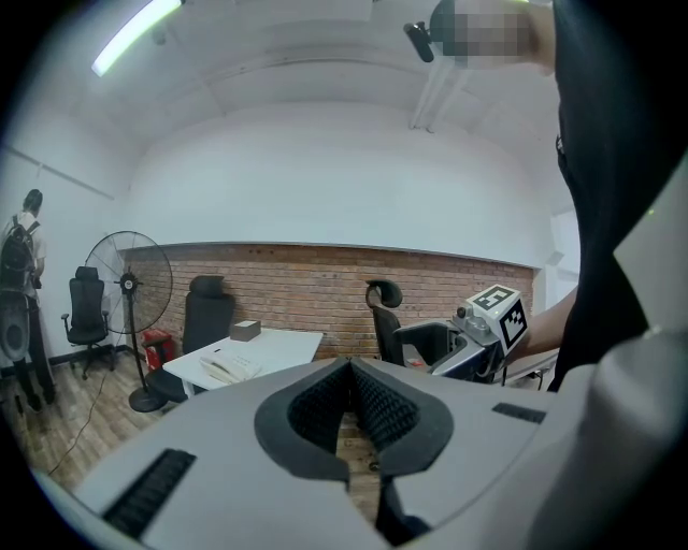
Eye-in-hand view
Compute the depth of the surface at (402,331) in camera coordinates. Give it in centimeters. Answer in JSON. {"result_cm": 27}
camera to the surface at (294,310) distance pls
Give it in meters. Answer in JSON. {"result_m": 1.25}
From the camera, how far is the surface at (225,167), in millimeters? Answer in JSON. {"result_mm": 1151}
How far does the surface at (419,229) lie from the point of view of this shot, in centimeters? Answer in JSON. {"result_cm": 123}
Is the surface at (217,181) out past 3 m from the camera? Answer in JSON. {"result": false}
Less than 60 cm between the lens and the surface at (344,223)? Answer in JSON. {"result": false}
